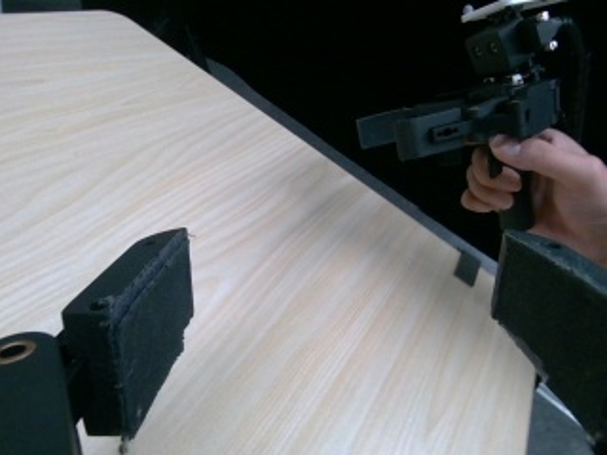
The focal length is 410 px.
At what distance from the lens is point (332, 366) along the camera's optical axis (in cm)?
26.9

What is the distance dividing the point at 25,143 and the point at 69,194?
0.201 feet

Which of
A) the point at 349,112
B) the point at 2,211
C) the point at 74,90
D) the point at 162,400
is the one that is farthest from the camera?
the point at 349,112

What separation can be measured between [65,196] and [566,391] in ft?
1.001

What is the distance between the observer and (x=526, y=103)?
0.234 m

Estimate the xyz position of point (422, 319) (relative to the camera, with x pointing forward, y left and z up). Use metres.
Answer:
(0.329, -0.095, -0.074)

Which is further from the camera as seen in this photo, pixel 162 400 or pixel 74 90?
pixel 74 90

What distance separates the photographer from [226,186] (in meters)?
0.354

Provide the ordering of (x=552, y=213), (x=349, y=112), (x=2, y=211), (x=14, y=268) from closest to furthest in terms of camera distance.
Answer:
(x=14, y=268) → (x=2, y=211) → (x=552, y=213) → (x=349, y=112)

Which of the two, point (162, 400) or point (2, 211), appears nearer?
point (162, 400)

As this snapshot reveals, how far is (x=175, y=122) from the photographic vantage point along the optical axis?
0.393 m

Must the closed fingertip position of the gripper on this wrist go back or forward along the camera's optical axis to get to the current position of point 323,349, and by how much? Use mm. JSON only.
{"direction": "forward", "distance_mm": 162}

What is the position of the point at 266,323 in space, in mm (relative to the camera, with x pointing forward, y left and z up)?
(274, 25, -64)

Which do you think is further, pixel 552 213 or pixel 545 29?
pixel 552 213

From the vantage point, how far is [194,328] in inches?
9.92

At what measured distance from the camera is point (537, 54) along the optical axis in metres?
0.275

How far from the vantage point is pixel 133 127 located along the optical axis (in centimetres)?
36.4

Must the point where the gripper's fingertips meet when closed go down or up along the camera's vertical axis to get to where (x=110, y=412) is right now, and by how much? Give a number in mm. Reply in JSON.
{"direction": "down", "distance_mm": 17}

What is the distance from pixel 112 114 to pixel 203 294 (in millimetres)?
201

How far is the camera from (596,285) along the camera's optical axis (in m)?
0.069

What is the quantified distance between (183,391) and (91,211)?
142mm

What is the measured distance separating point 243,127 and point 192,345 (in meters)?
0.254

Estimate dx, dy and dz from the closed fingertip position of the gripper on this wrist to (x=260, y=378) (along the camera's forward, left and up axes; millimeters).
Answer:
(132, 36, -82)

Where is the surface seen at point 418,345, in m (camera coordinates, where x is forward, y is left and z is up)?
(0.308, -0.086, -0.089)

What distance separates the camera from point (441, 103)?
0.319m

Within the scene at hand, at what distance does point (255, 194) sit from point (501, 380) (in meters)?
0.249

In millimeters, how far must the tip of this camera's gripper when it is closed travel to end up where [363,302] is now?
215
